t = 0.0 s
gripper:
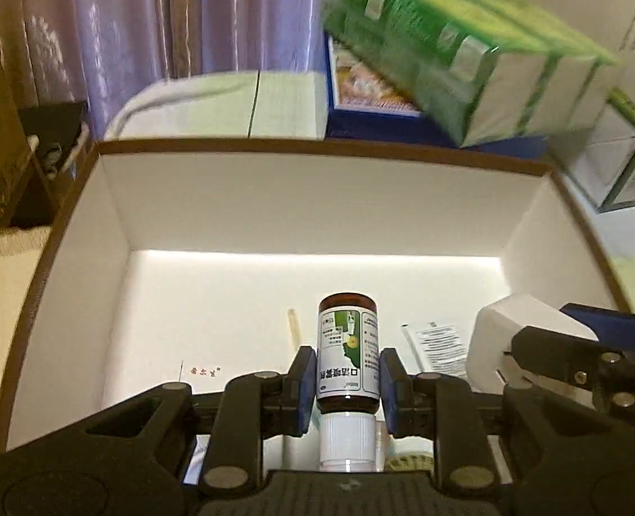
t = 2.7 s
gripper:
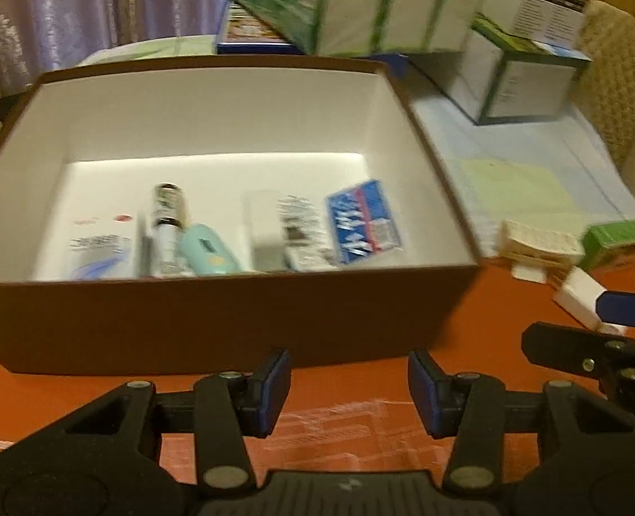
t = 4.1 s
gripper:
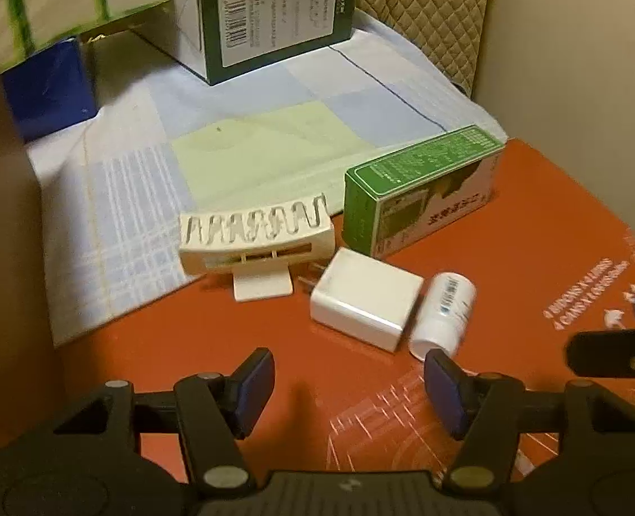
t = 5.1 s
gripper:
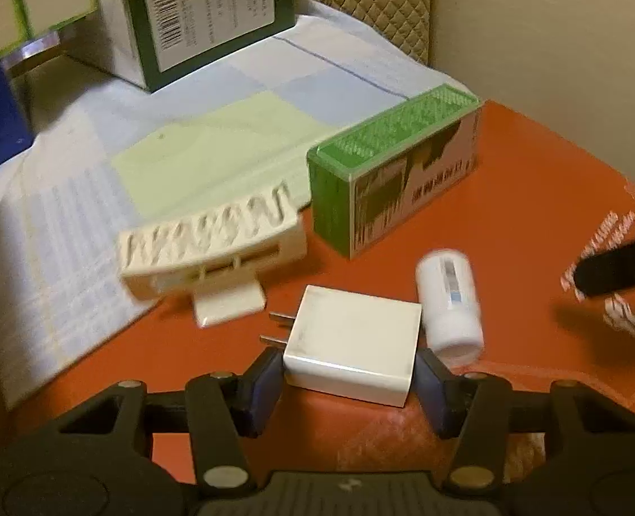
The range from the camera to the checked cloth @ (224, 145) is 11.4 inches.
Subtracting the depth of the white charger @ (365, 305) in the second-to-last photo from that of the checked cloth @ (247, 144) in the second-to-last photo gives 4.7 inches.
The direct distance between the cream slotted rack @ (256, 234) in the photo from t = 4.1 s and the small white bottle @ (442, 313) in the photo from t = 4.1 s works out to 4.2 inches.
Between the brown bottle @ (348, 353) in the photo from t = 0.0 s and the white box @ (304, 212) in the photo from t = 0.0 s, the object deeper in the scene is the white box.
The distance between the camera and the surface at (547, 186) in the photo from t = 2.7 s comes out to 18.6 inches.
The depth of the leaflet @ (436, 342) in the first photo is 12.1 inches.
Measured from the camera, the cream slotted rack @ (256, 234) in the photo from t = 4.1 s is 8.8 inches away.
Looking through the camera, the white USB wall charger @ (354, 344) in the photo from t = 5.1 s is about 6.1 inches away.
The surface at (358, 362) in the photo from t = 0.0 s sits 5.4 inches from the camera.
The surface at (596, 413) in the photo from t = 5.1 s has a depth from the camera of 2.8 inches.
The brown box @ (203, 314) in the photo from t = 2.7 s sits 8.8 inches from the camera.
